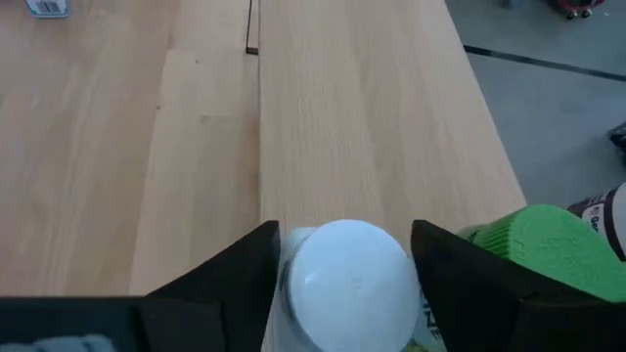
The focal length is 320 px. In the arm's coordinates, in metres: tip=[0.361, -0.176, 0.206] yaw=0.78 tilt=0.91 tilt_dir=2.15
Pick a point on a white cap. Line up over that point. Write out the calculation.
White cap: pixel (348, 279)
Going straight down, the gripper lands at: (344, 231)
Offset right in the picture ≈ -0.004 m
Offset up in the picture ≈ -0.018 m
Picture right, in the arm's axes = (cos(yaw), sin(yaw)) = (cos(0.78), sin(0.78)) = (0.711, 0.703)
Picture up, in the arm's axes = (-sin(yaw), cos(yaw)) = (-0.703, 0.711)
Move = offset right · picture right + offset up · picture up = -0.004 · (0.711, 0.703) + (-0.018) · (-0.703, 0.711) = (0.010, -0.016) m
Goal = tip + move = (0.361, -0.176) + (0.010, -0.016) = (0.371, -0.192) m
Length of the move = √(0.010² + (-0.016)²) = 0.019 m
Lined up before moving (within 0.02 m)? 0.019 < 0.02, so yes
